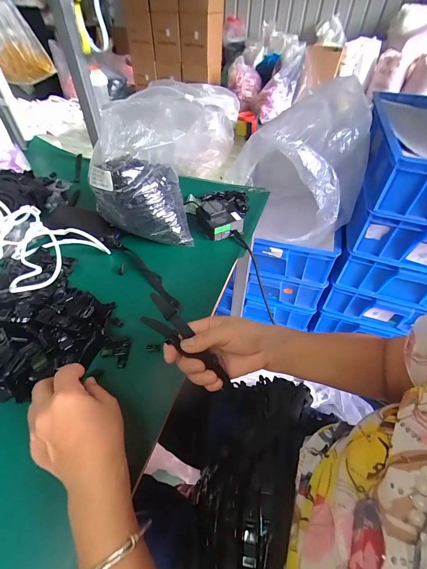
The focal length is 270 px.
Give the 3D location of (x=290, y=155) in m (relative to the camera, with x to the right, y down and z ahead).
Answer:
(0.184, -0.309, 0.647)

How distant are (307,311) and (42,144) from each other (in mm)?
1039

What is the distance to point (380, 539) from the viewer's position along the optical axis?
0.198 metres

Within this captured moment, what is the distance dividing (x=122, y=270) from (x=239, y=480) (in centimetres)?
35.4

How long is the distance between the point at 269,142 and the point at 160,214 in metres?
0.399

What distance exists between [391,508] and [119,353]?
1.034 ft

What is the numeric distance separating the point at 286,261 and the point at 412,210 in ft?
1.104

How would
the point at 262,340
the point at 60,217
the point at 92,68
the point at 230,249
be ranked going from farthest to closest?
1. the point at 92,68
2. the point at 60,217
3. the point at 230,249
4. the point at 262,340

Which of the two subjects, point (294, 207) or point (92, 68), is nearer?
point (294, 207)

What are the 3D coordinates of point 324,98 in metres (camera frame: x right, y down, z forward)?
(0.345, -0.576, 0.838)

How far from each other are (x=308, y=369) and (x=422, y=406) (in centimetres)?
11.7

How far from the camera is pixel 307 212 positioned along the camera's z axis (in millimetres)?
1023

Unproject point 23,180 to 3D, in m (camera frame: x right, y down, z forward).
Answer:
(-0.417, -0.228, 0.592)

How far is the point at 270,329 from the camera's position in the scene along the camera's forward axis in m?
0.319

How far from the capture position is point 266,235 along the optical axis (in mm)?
1105

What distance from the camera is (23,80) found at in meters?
0.747

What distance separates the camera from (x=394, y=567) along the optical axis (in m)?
0.185

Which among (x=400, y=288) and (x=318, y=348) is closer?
(x=318, y=348)

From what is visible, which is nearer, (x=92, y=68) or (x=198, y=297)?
(x=198, y=297)

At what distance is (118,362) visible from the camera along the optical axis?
1.173ft

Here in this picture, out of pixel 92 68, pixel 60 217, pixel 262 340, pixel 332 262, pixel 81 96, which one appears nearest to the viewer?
pixel 262 340

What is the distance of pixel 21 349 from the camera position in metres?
0.331

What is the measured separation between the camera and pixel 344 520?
244 millimetres
